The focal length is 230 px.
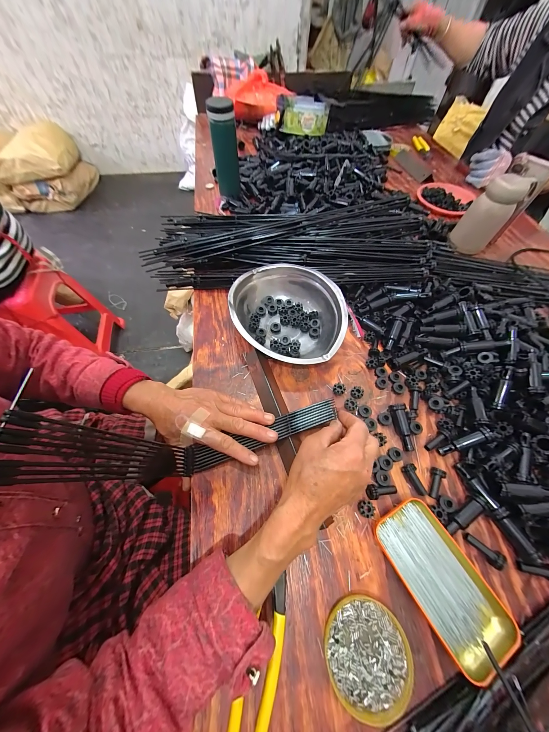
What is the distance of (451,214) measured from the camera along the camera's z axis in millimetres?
638

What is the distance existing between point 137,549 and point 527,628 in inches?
19.85

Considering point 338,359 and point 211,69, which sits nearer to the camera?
point 338,359

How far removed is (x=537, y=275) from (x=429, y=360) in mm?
417

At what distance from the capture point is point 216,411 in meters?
0.324

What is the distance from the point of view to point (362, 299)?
1.492 feet

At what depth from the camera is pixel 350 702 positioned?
0.217 meters

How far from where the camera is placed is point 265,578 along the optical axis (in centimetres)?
21.0

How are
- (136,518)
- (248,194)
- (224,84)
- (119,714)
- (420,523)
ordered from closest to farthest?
(119,714)
(420,523)
(136,518)
(248,194)
(224,84)

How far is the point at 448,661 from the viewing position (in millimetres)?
235

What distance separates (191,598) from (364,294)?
1.664 feet

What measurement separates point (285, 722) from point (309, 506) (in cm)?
19.5

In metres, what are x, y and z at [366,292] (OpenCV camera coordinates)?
(0.185, -0.148, 0.467)

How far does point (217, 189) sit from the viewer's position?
2.328 feet

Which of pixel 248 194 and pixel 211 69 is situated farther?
pixel 211 69

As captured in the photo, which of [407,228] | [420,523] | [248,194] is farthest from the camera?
[248,194]

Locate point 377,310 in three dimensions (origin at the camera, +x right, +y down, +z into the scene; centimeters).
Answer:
(19.9, -10.7, 44.4)

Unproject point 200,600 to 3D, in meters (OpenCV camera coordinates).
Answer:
(-0.066, 0.209, 0.206)

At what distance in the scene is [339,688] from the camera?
22.1cm

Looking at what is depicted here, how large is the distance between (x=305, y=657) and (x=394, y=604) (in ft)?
0.350

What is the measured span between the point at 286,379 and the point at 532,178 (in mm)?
635

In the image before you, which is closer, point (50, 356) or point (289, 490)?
point (289, 490)

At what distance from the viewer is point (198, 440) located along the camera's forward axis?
307 mm
